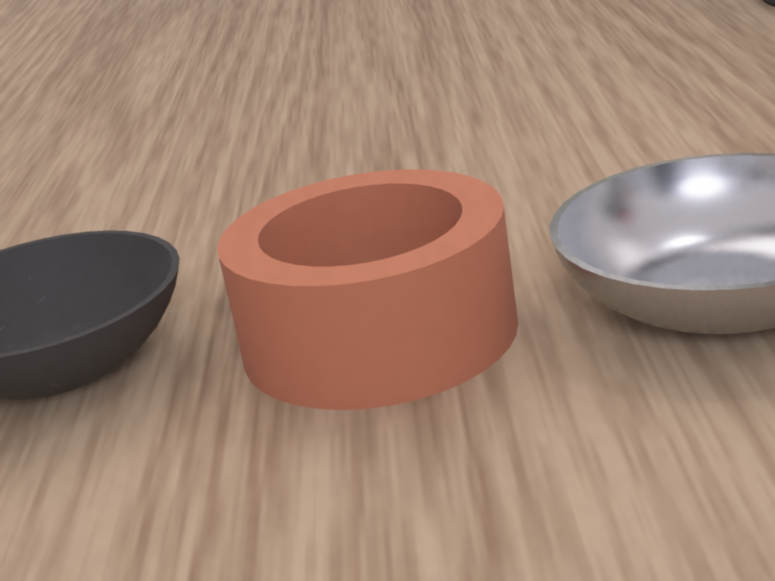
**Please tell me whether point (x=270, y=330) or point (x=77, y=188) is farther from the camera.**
point (x=77, y=188)

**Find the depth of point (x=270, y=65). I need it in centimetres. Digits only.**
88.8

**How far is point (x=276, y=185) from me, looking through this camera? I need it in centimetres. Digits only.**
65.7

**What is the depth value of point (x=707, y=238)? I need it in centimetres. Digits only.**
50.1

